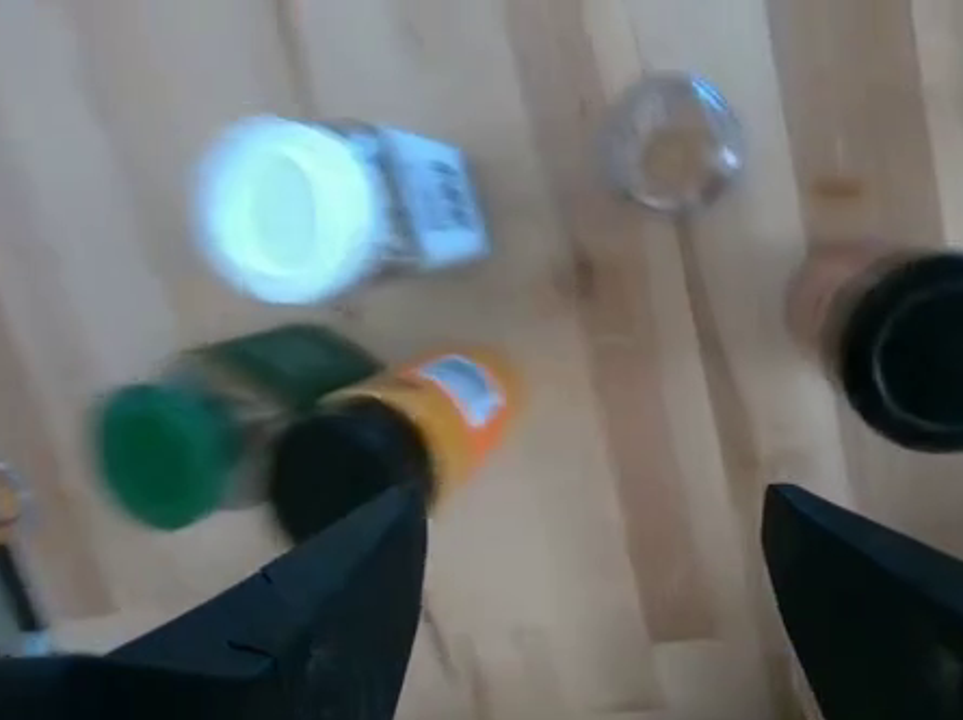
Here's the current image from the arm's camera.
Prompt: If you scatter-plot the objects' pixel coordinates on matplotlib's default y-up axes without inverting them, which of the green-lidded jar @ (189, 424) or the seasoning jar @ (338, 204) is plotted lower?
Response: the seasoning jar

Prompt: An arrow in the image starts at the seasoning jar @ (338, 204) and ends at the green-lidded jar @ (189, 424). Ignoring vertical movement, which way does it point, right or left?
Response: left

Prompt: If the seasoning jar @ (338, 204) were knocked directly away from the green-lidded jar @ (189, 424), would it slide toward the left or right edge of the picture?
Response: right

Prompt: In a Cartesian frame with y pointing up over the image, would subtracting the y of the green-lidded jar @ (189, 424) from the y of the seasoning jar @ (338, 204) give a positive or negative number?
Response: positive

